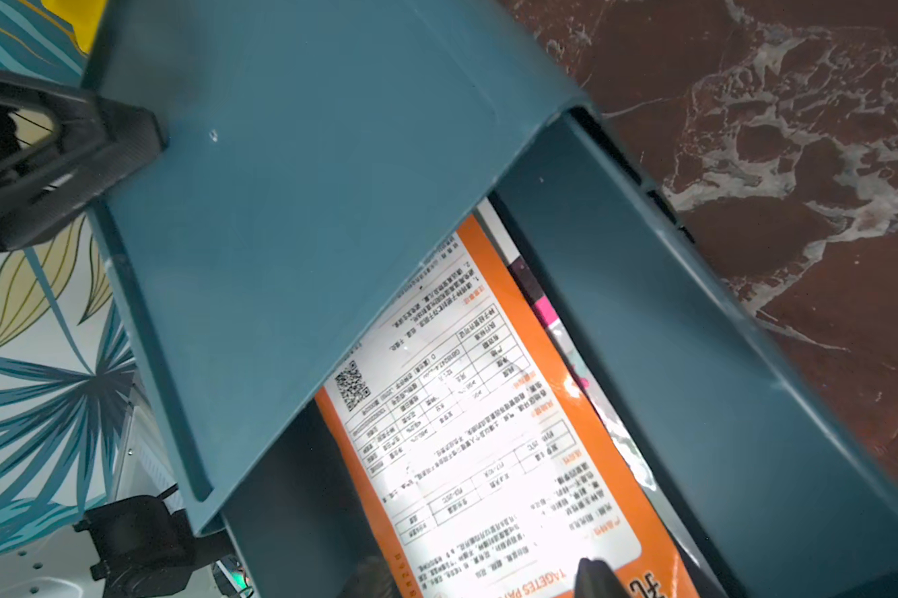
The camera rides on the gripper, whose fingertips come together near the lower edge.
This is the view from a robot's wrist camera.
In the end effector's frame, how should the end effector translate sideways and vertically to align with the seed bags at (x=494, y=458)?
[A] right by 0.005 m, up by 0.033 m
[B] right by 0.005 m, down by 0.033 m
B
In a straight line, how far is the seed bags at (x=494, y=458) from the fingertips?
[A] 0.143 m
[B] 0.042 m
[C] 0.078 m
C
